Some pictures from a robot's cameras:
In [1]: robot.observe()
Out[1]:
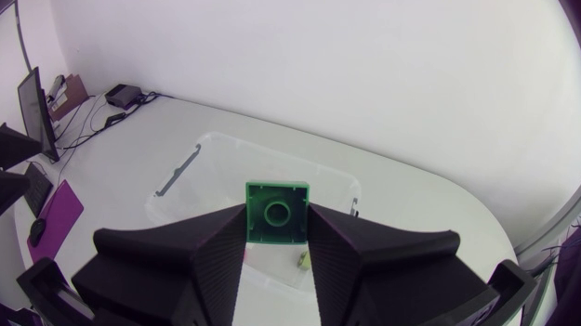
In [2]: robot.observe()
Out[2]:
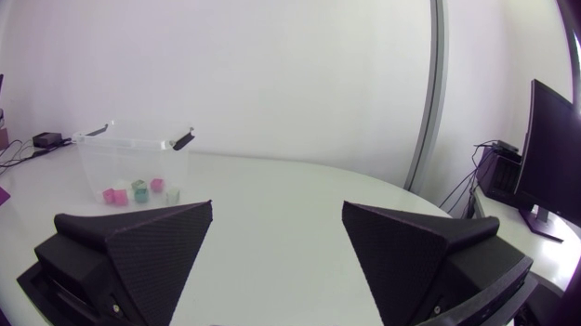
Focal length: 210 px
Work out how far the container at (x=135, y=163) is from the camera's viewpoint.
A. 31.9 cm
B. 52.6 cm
A.
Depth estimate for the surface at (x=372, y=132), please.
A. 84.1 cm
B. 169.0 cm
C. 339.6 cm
A.
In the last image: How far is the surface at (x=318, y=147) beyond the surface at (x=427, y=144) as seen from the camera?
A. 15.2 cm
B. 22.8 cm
B.
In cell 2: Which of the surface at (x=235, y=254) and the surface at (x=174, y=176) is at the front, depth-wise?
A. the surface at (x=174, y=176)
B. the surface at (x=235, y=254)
B.
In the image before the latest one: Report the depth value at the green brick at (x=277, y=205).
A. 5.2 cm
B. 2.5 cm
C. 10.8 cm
C.
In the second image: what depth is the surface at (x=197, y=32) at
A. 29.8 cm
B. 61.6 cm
B.
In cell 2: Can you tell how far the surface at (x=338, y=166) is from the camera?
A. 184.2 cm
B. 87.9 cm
B.
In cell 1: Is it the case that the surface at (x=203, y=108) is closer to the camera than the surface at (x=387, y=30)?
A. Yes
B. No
B.
